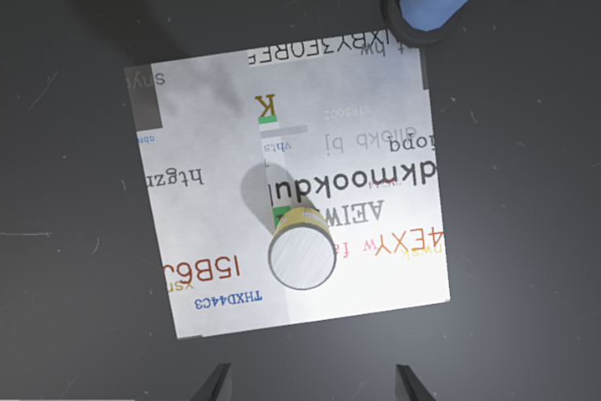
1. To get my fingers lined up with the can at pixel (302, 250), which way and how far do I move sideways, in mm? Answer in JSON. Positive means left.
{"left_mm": 10}
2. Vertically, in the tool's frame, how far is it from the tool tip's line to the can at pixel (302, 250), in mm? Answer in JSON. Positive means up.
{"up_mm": 2}
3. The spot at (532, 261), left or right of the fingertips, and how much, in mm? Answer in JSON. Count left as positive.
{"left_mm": -291}
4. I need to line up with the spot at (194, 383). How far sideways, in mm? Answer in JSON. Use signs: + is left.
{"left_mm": 161}
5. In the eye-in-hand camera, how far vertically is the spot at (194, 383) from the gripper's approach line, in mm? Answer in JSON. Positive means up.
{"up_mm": -217}
